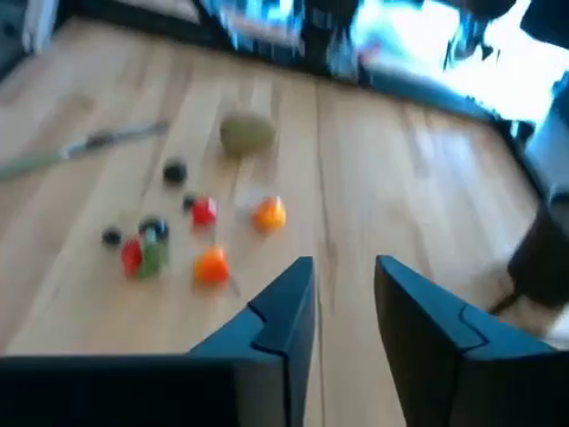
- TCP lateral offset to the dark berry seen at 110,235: Left 7.3 inches.
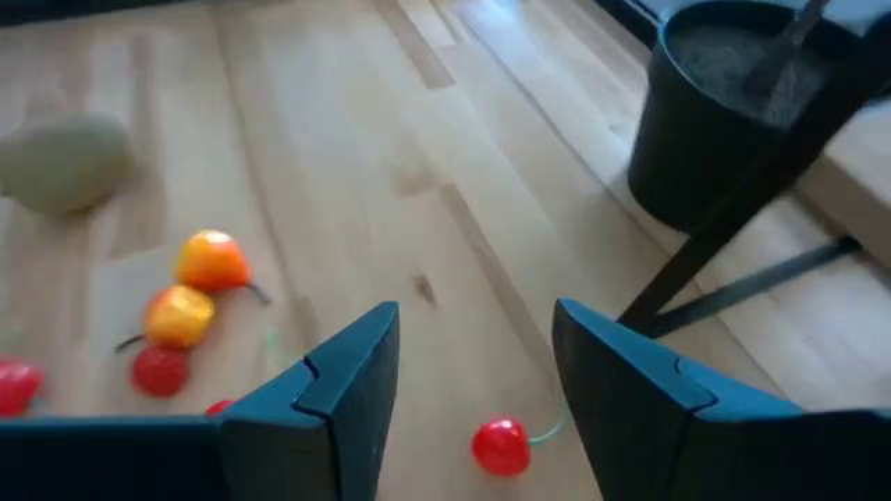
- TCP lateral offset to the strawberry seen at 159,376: Left 5.6 inches.
